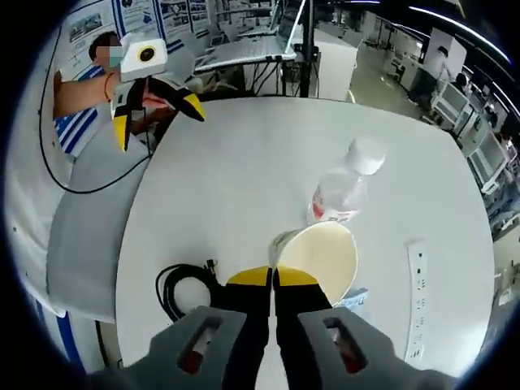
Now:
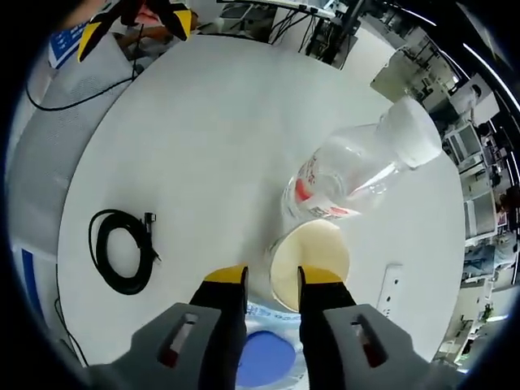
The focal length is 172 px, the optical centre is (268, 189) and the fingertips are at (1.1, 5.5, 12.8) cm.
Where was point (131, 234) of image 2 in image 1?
[198, 279]
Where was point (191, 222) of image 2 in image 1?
[245, 256]
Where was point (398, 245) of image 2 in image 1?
[410, 224]
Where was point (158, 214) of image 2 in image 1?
[218, 258]
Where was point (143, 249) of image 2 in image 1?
[212, 287]
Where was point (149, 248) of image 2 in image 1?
[216, 284]
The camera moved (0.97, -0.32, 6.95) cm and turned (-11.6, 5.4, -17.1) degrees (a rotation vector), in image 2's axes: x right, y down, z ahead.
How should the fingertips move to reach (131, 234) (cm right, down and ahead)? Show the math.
Match in image 1: (198, 279)
Lens distortion: too large to triangulate
Depth ≈ 14.6 cm
Right of the camera ≈ -16.0 cm
Down from the camera ≈ 5.2 cm
Offset = (right, down, depth) − fingertips = (-16.0, 5.2, 14.6) − (1.1, 5.5, 12.8) = (-17.1, -0.3, 1.8) cm
Would closing now pinch that exact spot? no
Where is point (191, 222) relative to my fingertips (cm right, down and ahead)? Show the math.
Match in image 1: (245, 256)
Lens distortion: too large to triangulate
Depth ≈ 17.7 cm
Right of the camera ≈ -8.7 cm
Down from the camera ≈ 3.7 cm
Offset = (right, down, depth) − fingertips = (-8.7, 3.7, 17.7) − (1.1, 5.5, 12.8) = (-9.8, -1.8, 4.9) cm
Would closing now pinch that exact spot? no
